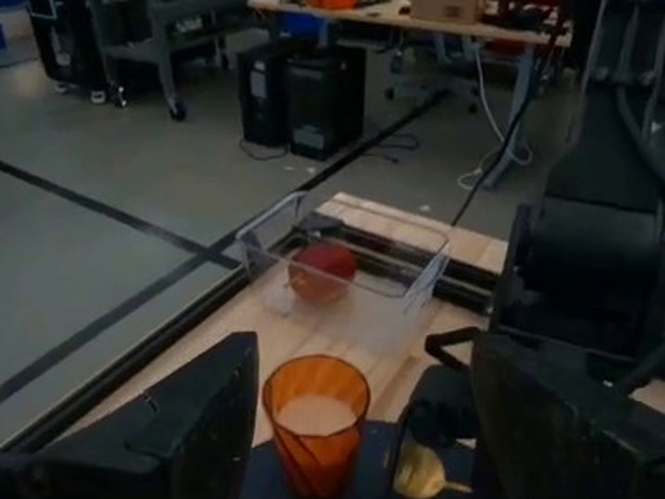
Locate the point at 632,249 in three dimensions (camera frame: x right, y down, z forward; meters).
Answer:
(0.147, 0.000, 0.262)

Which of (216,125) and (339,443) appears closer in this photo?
(339,443)

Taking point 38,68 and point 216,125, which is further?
point 38,68

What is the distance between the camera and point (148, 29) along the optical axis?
373.1cm

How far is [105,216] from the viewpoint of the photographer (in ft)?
8.629

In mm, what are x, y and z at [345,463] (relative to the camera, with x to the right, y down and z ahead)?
(11, 182, 450)

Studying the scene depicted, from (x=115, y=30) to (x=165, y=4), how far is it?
0.481 m

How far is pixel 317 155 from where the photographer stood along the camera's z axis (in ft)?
10.486

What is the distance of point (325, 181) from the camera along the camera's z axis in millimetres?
2945

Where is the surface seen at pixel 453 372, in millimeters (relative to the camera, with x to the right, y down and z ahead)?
(88, 90, 391)

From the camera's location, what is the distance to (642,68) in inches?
12.37

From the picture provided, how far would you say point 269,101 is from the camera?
10.338 feet

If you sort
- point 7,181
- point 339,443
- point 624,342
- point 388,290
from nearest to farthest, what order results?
point 624,342, point 339,443, point 388,290, point 7,181

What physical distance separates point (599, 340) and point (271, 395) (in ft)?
0.901

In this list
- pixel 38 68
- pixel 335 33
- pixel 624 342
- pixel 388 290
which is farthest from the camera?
pixel 38 68

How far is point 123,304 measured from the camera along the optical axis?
2.066 metres

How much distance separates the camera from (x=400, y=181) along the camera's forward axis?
9.600 ft

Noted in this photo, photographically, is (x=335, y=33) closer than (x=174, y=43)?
Yes

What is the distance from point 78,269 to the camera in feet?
7.410

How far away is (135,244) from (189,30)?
2089 mm

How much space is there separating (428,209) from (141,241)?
1371mm

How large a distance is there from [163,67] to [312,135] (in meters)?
1.220

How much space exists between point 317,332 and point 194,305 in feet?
0.533
